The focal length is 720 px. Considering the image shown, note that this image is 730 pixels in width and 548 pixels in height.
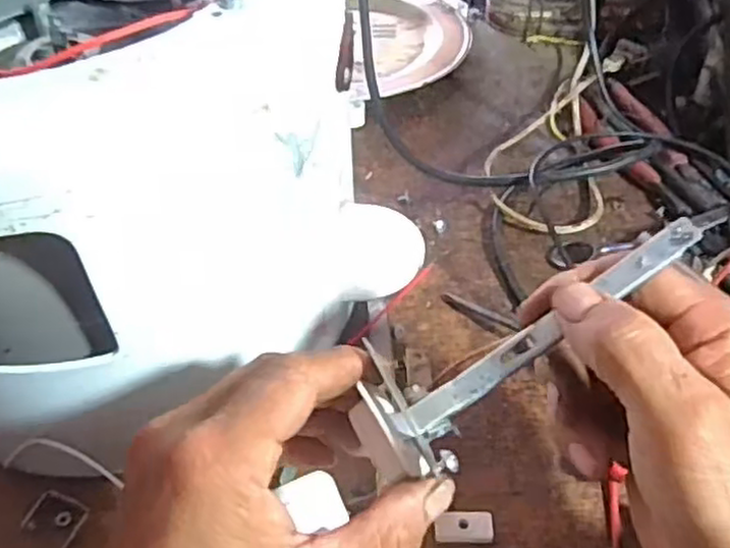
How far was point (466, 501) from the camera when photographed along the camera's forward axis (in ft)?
1.117

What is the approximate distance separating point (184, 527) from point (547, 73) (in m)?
0.472

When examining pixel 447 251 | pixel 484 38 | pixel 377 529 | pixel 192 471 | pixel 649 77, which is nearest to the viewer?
pixel 192 471

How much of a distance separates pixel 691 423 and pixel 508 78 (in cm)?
40.6

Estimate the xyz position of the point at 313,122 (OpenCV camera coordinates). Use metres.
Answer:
(-0.021, -0.061, 0.291)

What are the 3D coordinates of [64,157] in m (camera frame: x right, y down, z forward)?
(-0.092, -0.036, 0.220)

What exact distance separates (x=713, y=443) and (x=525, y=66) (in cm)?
42.7

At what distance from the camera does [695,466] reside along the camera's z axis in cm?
21.6

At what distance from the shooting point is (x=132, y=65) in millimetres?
225

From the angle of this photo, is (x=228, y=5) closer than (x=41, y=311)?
Yes

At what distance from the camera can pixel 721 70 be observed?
1.633 feet

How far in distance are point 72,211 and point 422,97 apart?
0.371 meters

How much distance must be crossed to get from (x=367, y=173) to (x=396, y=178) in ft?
0.069

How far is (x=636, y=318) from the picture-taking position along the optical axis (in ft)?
0.773

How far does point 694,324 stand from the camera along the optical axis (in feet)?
0.798

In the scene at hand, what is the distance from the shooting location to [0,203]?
0.223m

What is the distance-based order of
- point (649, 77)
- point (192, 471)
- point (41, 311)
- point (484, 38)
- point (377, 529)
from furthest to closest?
point (484, 38), point (649, 77), point (41, 311), point (377, 529), point (192, 471)

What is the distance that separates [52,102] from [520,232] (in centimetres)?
30.8

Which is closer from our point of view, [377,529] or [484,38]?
[377,529]

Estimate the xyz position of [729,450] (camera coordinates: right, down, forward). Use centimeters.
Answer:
(11.0, 5.3, 21.8)

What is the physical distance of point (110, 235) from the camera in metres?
0.247

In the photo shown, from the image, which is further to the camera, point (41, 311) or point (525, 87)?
point (525, 87)

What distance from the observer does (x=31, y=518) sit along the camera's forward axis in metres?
0.329
